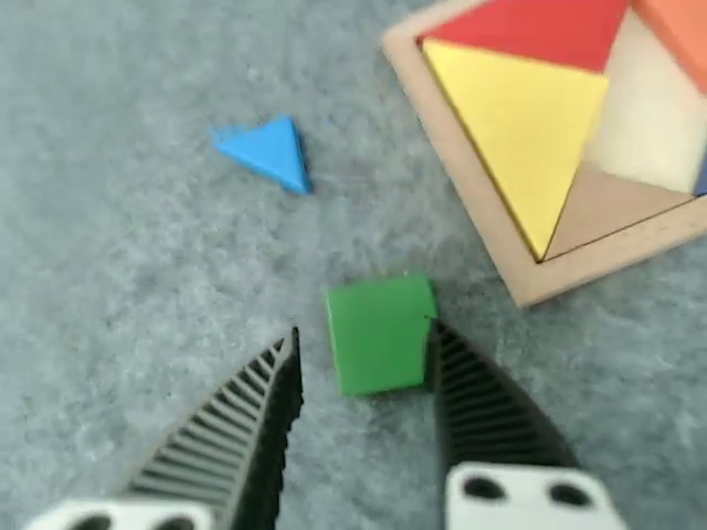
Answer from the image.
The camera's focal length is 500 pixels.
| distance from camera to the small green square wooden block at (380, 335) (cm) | 16.1 |
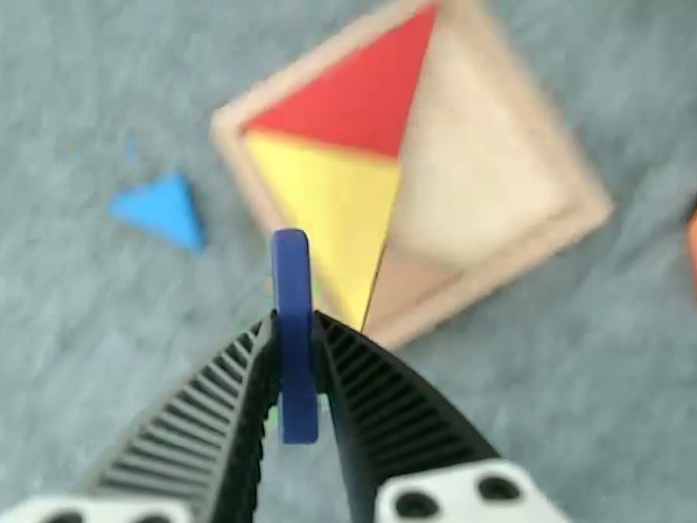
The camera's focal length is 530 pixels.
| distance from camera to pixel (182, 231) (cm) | 22.5 |
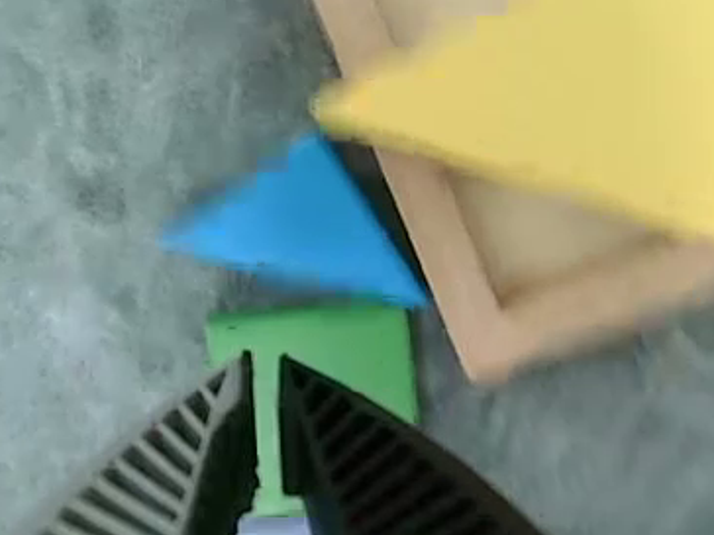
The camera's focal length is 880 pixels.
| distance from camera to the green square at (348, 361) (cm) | 15.2 |
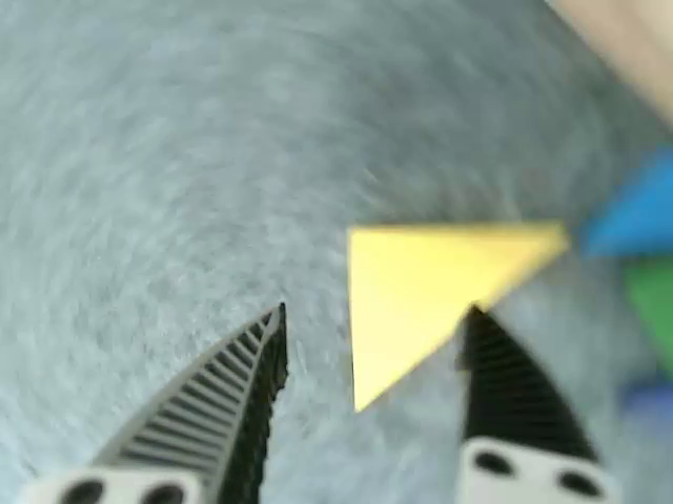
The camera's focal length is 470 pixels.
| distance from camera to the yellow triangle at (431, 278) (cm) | 16.5 |
